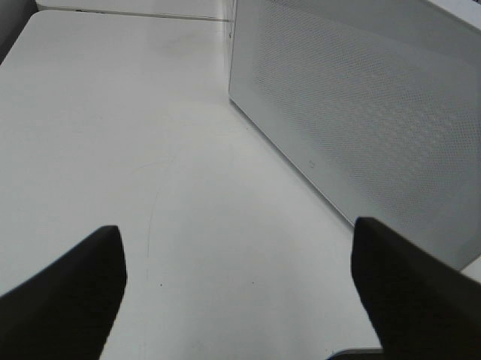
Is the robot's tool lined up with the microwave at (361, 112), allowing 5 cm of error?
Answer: no
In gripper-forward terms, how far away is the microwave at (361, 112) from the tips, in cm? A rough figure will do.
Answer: ~22 cm
